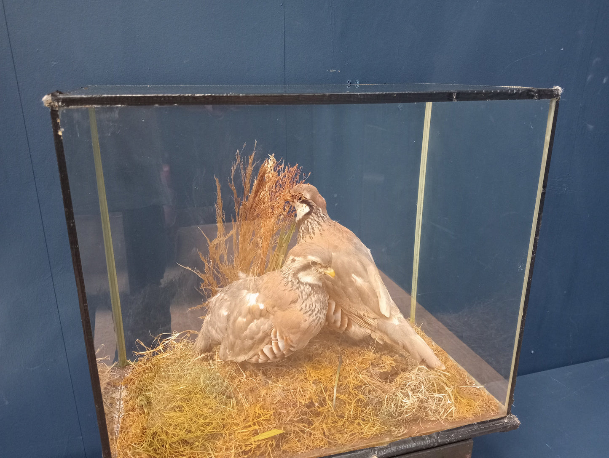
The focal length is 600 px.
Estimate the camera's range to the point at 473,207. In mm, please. 793 mm.
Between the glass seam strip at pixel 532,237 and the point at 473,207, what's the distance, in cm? 8 cm.
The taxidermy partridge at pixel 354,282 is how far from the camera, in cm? 75 cm.
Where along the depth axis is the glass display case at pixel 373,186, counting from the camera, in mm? 758 mm.
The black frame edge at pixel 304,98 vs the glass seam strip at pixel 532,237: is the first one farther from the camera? Nope.
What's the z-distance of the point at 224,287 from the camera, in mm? 736 mm.
